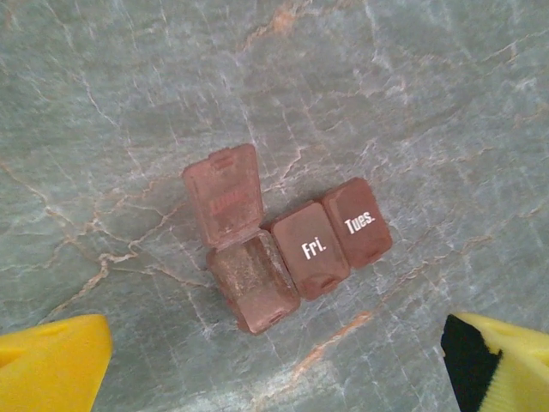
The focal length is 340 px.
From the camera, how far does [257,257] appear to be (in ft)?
0.47

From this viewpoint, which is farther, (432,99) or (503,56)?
(503,56)

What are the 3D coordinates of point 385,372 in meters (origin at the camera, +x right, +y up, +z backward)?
(0.063, -0.091, -0.184)

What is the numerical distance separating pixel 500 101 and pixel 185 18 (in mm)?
227

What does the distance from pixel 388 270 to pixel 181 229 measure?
0.386 feet

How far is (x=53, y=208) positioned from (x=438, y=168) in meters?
0.21

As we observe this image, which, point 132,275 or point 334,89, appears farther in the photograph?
point 334,89

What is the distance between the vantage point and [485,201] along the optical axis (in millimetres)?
229

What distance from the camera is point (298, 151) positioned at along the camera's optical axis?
7.03 inches

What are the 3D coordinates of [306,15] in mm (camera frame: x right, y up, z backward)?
(21, 109, -190)

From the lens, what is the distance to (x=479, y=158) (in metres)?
0.23

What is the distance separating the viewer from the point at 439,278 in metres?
0.21

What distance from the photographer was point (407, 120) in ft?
0.69

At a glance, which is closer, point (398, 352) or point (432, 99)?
point (398, 352)

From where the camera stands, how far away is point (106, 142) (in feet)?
0.47

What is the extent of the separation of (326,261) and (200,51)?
0.12 metres

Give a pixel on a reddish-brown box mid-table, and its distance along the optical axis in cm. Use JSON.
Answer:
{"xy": [310, 249], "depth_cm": 15.2}

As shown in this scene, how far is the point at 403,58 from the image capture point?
0.21m
